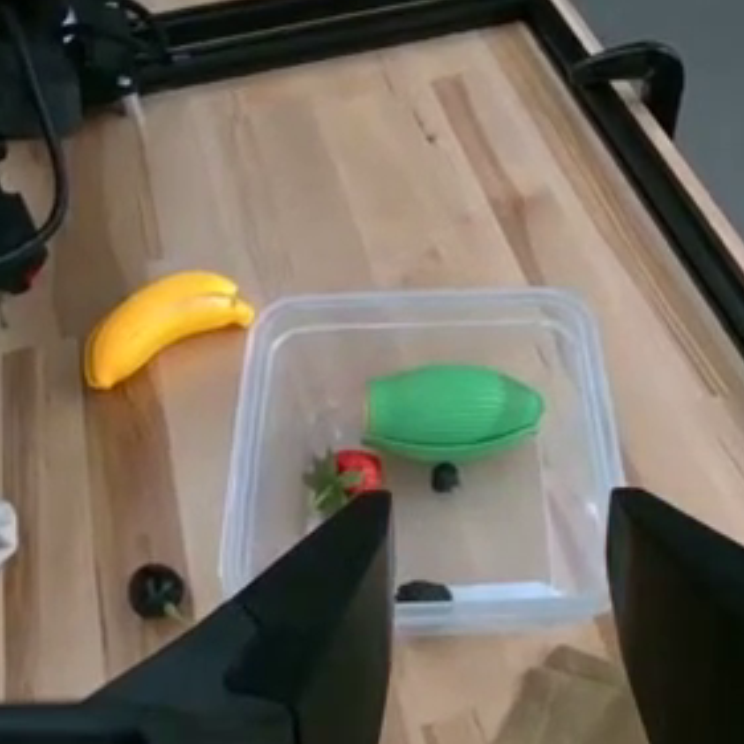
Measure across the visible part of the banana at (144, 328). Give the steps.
Actual span: about 9.1 cm
Opposite edges: (86, 355), (238, 286)
Apparent span = sqrt((238 - 86)^2 + (355 - 286)^2) = 167 px
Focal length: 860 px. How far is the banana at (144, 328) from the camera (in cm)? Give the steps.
Distance from the camera = focal length * actual span / apparent span = 860 * 9.1 / 167 = 46.9 cm
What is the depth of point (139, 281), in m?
0.528
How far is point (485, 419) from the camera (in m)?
0.420
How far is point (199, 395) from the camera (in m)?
0.476
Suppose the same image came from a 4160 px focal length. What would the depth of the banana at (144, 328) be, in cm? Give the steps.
Distance from the camera = focal length * actual span / apparent span = 4160 * 9.1 / 167 = 226.7 cm
